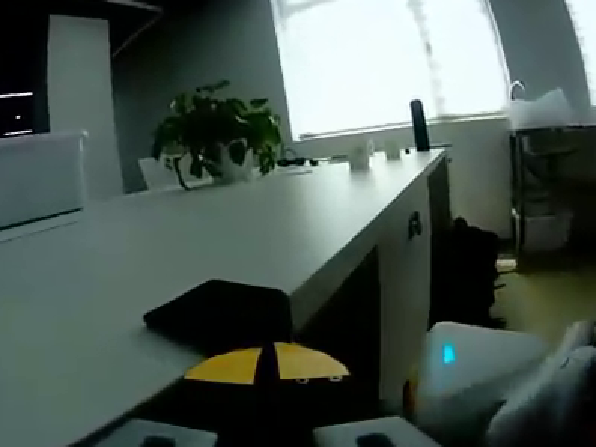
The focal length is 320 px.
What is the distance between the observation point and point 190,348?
116 millimetres

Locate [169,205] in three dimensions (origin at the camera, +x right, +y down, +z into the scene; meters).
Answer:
(-0.249, -0.032, 0.580)

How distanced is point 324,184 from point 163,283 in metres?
0.418

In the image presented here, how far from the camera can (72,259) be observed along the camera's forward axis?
10.17 inches

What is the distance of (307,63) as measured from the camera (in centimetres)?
231.5

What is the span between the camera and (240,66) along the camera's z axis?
8.551ft

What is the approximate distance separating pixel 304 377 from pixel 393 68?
2342 millimetres

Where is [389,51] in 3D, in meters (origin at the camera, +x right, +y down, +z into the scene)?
(0.691, -1.214, 1.984)

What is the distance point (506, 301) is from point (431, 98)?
140.7 cm

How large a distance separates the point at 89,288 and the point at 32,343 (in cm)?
7.9

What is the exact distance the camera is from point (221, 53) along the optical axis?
2656mm

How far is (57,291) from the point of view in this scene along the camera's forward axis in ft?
0.583

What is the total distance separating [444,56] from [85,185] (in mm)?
2217

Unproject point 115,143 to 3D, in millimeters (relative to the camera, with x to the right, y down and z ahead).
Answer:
(-1825, -774, 2718)

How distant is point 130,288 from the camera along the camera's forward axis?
181 mm

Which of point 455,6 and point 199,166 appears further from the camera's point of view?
point 455,6

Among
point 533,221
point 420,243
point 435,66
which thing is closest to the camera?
point 420,243

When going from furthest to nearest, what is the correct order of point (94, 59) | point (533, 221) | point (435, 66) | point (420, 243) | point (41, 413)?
point (94, 59) > point (435, 66) > point (533, 221) > point (420, 243) > point (41, 413)

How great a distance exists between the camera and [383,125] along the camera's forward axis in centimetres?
216.4

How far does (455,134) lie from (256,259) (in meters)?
2.085

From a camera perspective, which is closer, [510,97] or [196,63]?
[510,97]

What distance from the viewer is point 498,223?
1.882 metres

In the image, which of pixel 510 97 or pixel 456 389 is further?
pixel 510 97
